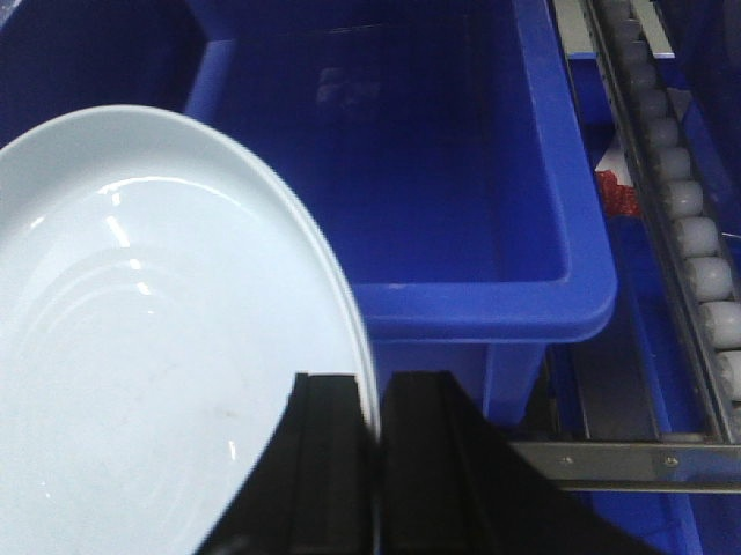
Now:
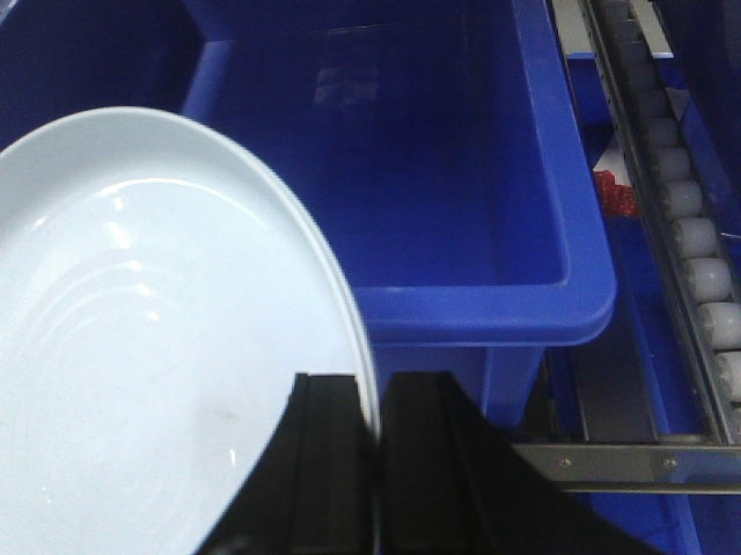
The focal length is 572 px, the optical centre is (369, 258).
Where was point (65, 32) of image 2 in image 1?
[80, 32]
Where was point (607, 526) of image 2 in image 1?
on the gripper
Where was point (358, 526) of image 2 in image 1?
on the gripper
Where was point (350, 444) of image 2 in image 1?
on the gripper
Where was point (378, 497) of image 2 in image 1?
on the gripper
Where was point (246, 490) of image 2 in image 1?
on the gripper
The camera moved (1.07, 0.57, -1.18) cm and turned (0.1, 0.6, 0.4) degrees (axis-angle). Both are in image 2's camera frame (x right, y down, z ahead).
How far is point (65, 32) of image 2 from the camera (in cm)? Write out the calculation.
Same point in image 1: (80, 32)
Lens distortion: small
With the camera's turn undone = (80, 32) rotated by (-0.1, -0.6, -0.4) degrees = (71, 34)
Parallax in x = 71 − 65 = 6 px, too small to triangulate
Depth by eye ≈ 45.2 cm
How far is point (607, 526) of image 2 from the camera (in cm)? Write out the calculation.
Same point in image 1: it moves with the camera, so can't triangulate
Depth by eye ≈ 6.8 cm
